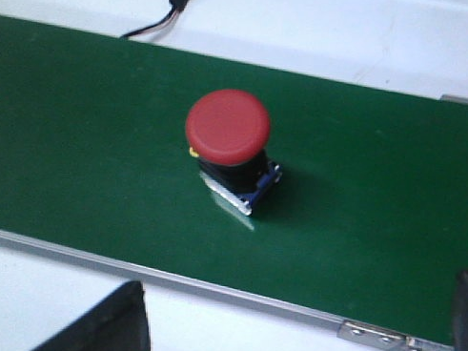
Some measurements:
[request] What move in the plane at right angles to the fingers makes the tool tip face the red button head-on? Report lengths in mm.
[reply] 32 mm left and 24 mm up
